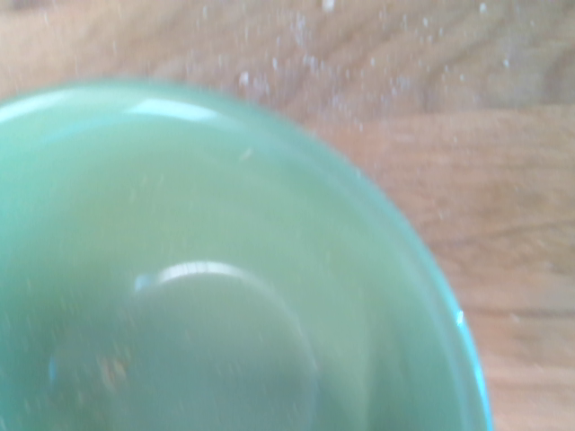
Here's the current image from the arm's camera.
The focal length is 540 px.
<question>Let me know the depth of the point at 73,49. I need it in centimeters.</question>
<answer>20 centimeters.</answer>
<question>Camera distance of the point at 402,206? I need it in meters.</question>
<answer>0.17 meters.</answer>
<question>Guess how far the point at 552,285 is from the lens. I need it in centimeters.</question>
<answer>16 centimeters.</answer>
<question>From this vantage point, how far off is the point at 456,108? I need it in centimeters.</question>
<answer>17 centimeters.</answer>
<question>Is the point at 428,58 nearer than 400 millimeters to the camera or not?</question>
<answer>Yes.</answer>
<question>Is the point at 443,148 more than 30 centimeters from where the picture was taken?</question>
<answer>No.</answer>
